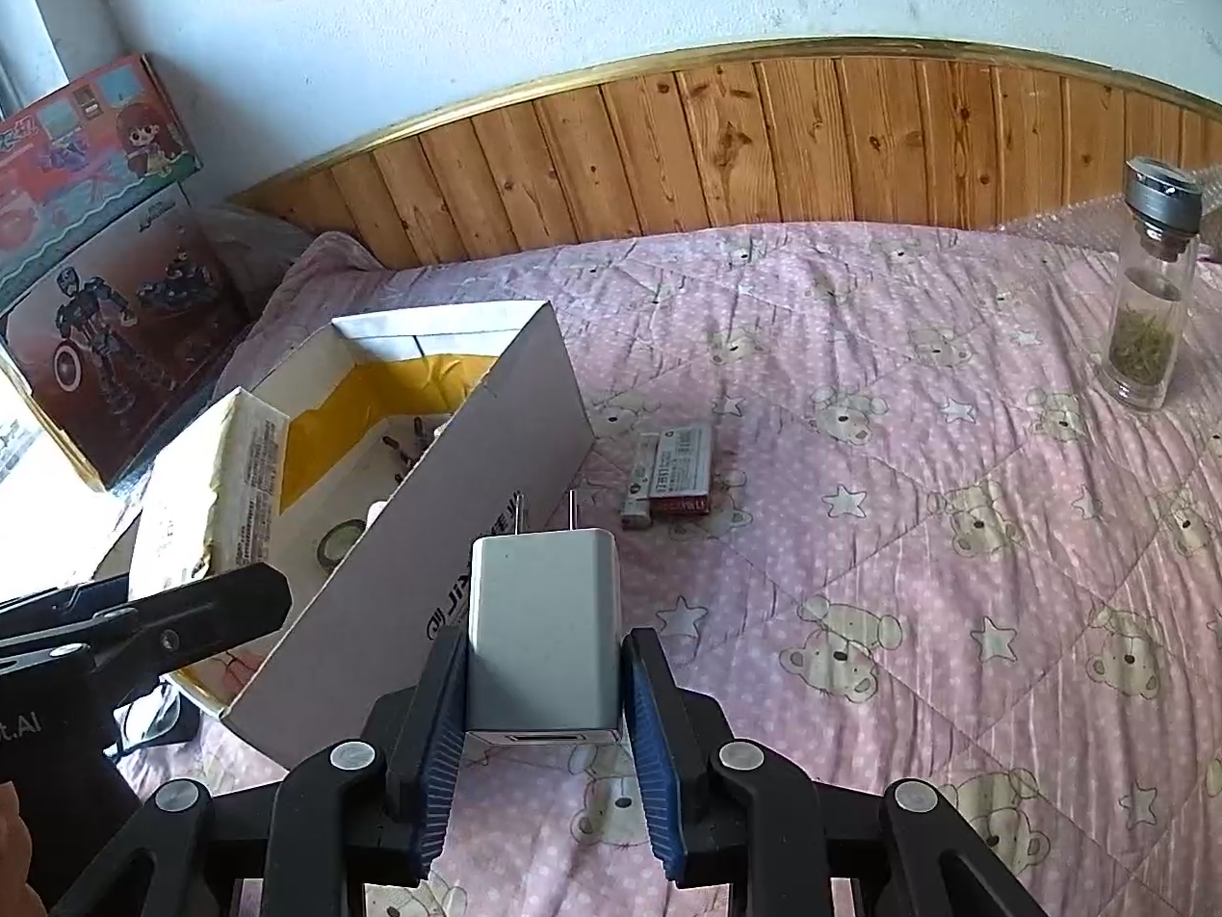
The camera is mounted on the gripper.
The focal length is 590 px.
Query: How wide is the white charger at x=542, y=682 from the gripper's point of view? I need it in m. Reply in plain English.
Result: Measured across, the white charger at x=542, y=682 comes to 0.030 m.
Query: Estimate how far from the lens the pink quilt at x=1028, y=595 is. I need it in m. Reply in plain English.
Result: In this image, the depth of the pink quilt at x=1028, y=595 is roughly 0.240 m.
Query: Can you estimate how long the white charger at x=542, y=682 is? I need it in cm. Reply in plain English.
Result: The real-world length of the white charger at x=542, y=682 comes to approximately 4.3 cm.
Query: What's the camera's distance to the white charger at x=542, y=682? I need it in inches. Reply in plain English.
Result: The distance between the lens and the white charger at x=542, y=682 is 4.3 in.
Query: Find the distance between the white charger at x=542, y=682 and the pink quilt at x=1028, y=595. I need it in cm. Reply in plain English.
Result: The actual distance between the white charger at x=542, y=682 and the pink quilt at x=1028, y=595 is close to 29.8 cm.
